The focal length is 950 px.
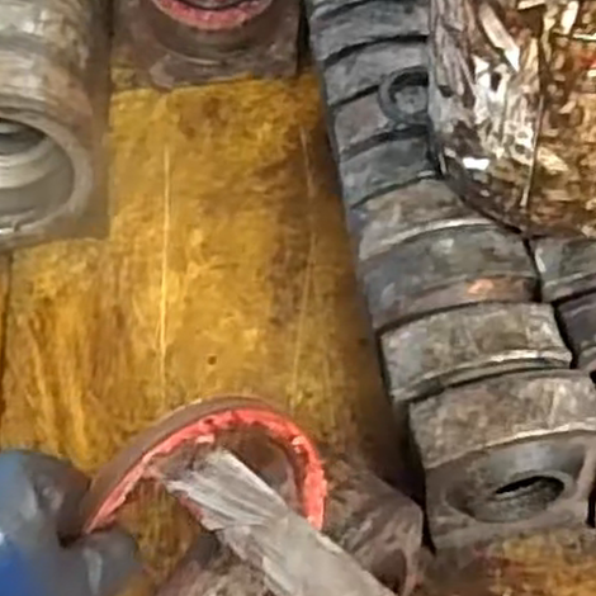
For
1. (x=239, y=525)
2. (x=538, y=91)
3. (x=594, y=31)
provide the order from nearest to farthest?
(x=239, y=525) → (x=594, y=31) → (x=538, y=91)

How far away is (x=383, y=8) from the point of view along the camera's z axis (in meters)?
1.077

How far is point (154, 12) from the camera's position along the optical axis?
3.915 feet

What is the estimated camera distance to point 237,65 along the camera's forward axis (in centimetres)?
124.0

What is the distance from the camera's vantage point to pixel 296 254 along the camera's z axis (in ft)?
3.676

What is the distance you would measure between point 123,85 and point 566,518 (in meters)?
0.814

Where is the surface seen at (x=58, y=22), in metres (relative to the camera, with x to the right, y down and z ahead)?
(-0.270, -0.314, 1.089)

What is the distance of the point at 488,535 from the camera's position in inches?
33.48

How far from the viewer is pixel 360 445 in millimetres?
977

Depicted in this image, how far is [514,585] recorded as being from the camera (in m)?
0.868

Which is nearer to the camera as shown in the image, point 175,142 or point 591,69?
point 591,69

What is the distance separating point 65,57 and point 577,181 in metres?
0.589

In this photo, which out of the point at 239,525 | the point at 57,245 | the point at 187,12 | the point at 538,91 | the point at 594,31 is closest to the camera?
the point at 239,525

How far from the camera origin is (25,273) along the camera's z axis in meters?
1.134

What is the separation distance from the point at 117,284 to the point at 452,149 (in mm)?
449

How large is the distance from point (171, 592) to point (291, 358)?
0.400 m

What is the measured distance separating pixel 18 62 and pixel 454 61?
49.3 centimetres

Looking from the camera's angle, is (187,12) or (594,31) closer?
(594,31)

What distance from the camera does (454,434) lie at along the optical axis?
0.763m

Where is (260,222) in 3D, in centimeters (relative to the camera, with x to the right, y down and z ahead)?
(-4.4, -9.1, 114.8)

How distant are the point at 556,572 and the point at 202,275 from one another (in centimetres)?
50.3

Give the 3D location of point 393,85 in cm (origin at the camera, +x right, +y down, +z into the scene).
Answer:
(10.1, -22.6, 98.9)

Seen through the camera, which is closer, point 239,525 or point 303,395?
point 239,525
